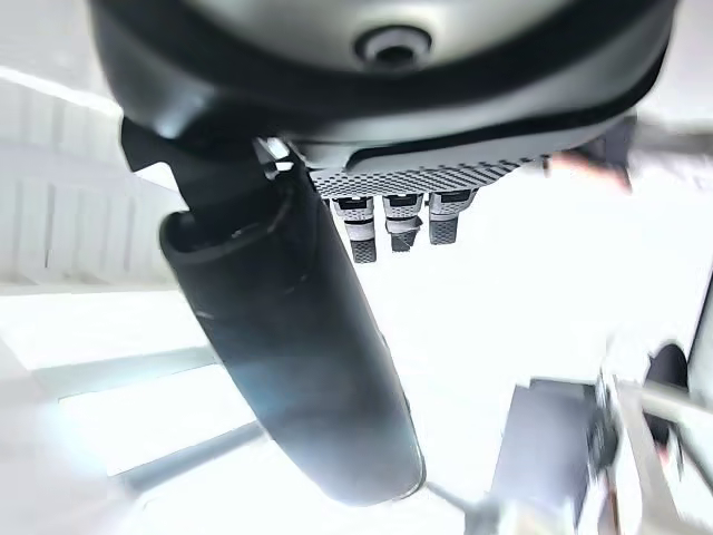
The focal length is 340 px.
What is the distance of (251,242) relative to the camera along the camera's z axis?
0.205ft

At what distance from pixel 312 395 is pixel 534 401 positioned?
99.8 cm

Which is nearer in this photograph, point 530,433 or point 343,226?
point 343,226

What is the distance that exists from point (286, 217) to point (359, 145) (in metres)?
0.019

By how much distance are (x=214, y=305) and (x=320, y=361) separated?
0.087ft

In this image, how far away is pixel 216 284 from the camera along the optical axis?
66mm

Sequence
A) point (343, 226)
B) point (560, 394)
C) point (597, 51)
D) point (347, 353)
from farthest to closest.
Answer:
point (560, 394), point (343, 226), point (347, 353), point (597, 51)

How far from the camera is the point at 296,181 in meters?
0.065

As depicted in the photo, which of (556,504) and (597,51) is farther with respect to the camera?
(556,504)

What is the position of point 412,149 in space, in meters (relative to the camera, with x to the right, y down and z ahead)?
(0.011, -0.025, 0.065)

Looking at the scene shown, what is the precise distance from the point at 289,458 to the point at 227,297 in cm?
5.0

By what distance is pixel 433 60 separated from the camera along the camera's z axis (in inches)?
1.95

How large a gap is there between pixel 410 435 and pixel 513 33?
9.8 cm

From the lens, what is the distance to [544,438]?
90.2 centimetres

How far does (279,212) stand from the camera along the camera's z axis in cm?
6.3

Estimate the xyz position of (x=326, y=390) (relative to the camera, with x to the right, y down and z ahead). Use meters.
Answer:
(-0.007, 0.027, 0.081)

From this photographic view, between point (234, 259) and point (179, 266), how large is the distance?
0.012 meters

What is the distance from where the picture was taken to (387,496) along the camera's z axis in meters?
0.100

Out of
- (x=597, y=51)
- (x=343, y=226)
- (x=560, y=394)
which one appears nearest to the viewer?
(x=597, y=51)

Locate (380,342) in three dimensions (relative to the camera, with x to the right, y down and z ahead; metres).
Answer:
(0.007, 0.017, 0.089)

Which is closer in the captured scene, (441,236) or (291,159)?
(291,159)

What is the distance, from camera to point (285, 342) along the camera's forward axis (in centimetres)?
7.4

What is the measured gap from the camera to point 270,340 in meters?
0.074
